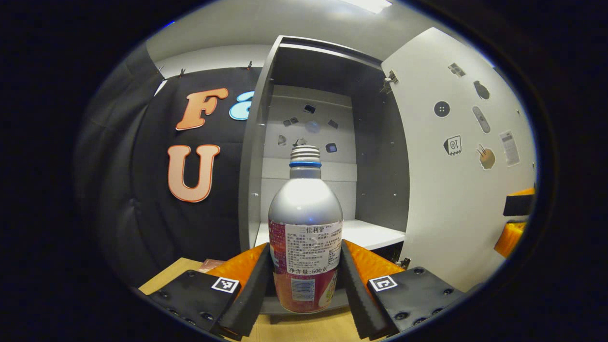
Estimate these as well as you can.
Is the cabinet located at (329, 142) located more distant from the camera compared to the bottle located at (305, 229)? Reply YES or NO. YES.
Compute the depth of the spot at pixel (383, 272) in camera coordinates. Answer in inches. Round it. Around 3 in.
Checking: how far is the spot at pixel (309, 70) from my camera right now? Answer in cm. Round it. Around 45 cm.
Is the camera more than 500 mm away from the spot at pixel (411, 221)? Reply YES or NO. NO.
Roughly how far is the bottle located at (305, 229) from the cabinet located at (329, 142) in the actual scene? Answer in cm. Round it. Around 52 cm.
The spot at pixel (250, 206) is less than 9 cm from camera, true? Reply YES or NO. NO.
